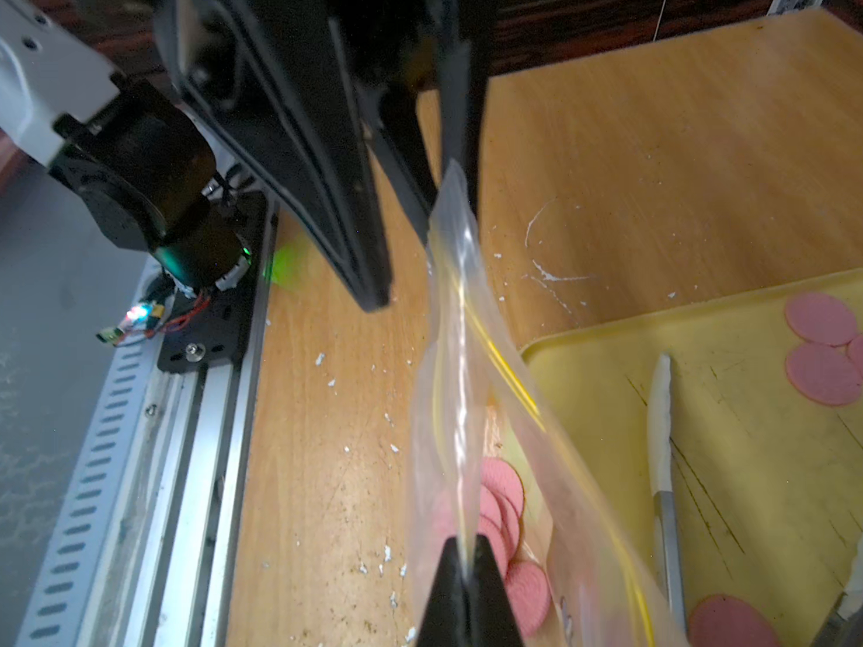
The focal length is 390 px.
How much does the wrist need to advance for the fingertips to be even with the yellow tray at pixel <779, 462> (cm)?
12.3 cm ahead.
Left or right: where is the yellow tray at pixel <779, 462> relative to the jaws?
My answer: right.
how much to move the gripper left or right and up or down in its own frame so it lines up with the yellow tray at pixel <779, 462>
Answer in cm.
It's 19.8 cm to the right and 8.7 cm down in the gripper's frame.
